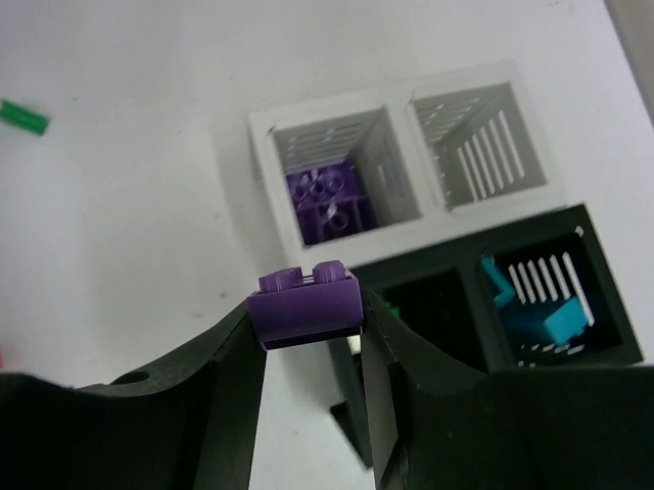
Q: distance between the purple brick at x=307, y=306 and the cyan brick at x=557, y=319?
(1) 11.1 cm
(2) 21.8 cm
(2) 21.8 cm
Q: distance between the point at x=528, y=330 and the point at x=195, y=189?
(1) 58.7 cm
(2) 29.0 cm
(3) 41.3 cm
(2) 29.0 cm
Q: distance between the point at x=416, y=169 and the point at x=44, y=424?
(1) 23.4 cm
(2) 13.3 cm
(1) 23.4 cm
Q: distance between the point at x=67, y=376 and the point at x=258, y=141?
(1) 24.6 cm
(2) 52.5 cm
(1) 24.6 cm
which one closer to camera, the purple brick at x=307, y=306 or the cyan brick at x=557, y=319?
(1) the cyan brick
(2) the purple brick
(2) the purple brick
Estimate how far from the lens the point at x=340, y=201 is.
(1) 49.5 cm
(2) 30.1 cm
(2) 30.1 cm
